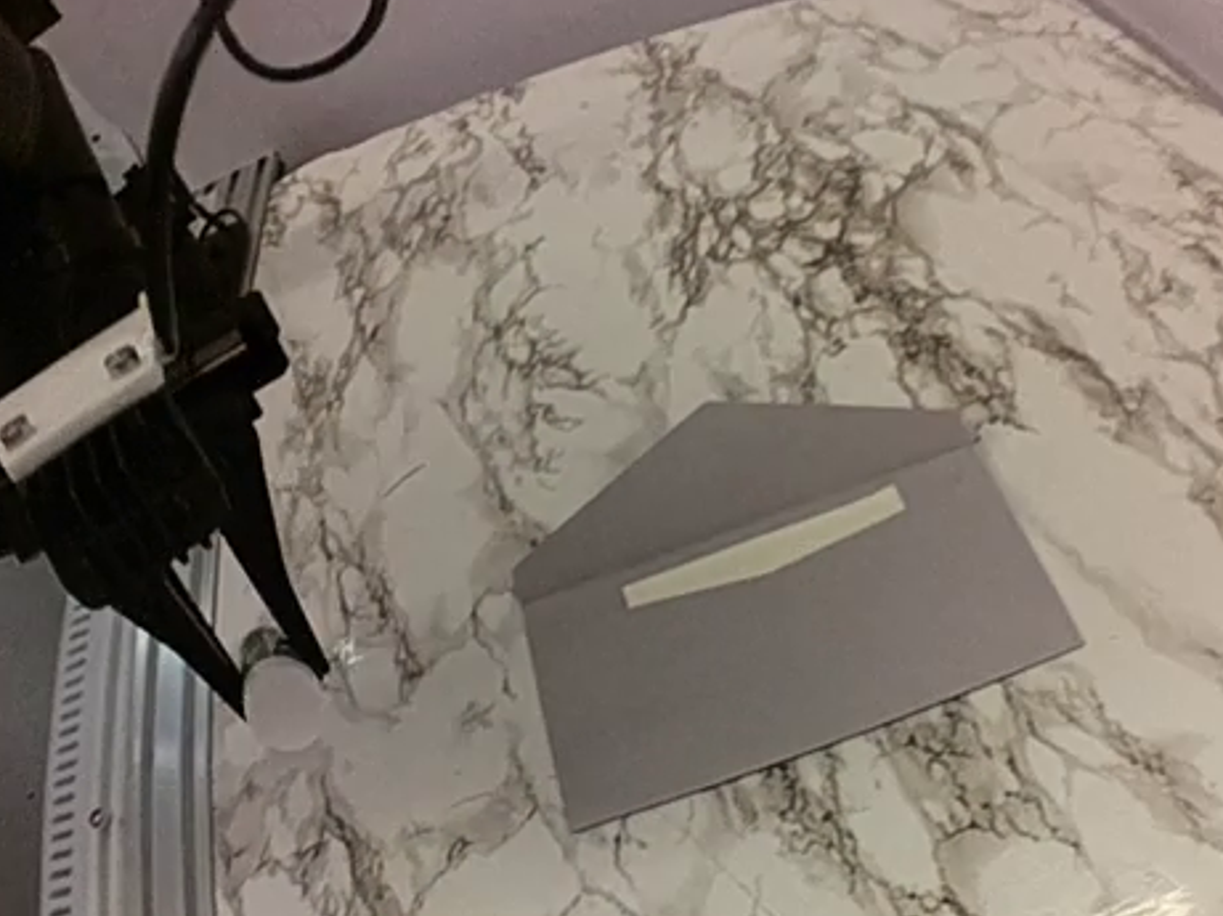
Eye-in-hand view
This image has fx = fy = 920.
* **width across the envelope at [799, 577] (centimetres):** 21.9
